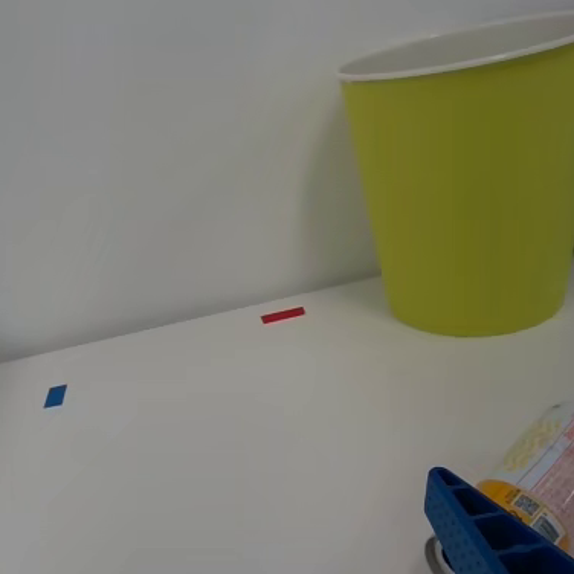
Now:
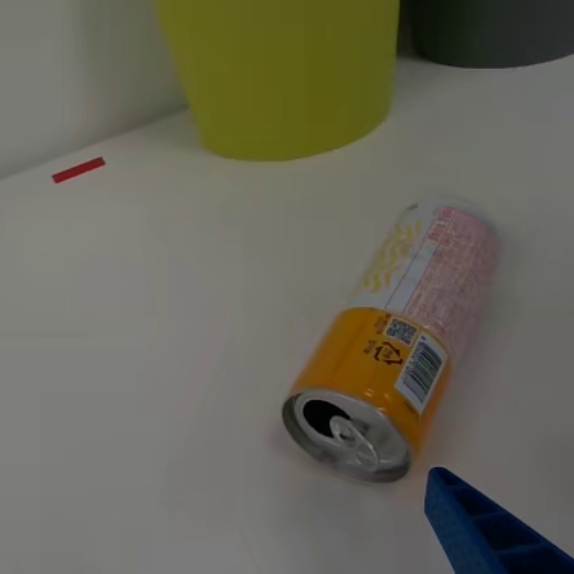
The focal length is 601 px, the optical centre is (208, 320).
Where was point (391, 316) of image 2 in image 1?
[520, 492]
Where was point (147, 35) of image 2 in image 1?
[356, 218]
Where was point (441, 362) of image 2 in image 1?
[559, 536]
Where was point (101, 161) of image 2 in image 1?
[302, 310]
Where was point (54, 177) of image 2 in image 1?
[262, 318]
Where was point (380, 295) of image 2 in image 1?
[515, 473]
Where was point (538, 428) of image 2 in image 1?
out of view
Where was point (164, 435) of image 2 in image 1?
[329, 545]
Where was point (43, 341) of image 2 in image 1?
[243, 451]
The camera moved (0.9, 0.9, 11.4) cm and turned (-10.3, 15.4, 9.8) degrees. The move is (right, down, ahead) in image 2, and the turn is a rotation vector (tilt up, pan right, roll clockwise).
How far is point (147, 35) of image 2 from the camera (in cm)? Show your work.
In image 1: (356, 218)
Lens distortion: small
Without the rotation = (356, 218) rotated by (10.3, -15.4, -9.8) degrees = (166, 95)
Disparity in y = 95 - 35 = 60 px
Pixels from centre = 95 - 320 = -225 px
Depth = (focal length * move down - pixels from centre * move ahead) / disparity = (601 * 0.9 - (-225) * 11.4) / 60 = (540.9 - (-2565)) / 60 = 3105.9 / 60 = 51.8 cm
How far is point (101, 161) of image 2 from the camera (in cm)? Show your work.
In image 1: (302, 310)
Lens distortion: small
Without the rotation = (302, 310) rotated by (10.3, -15.4, -9.8) degrees = (127, 198)
Disparity in y = 198 - 161 = 37 px
Pixels from centre = 198 - 320 = -122 px
Depth = (focal length * move down - pixels from centre * move ahead) / disparity = (601 * 0.9 - (-122) * 11.4) / 37 = (540.9 - (-1390.8)) / 37 = 1931.7 / 37 = 52.2 cm
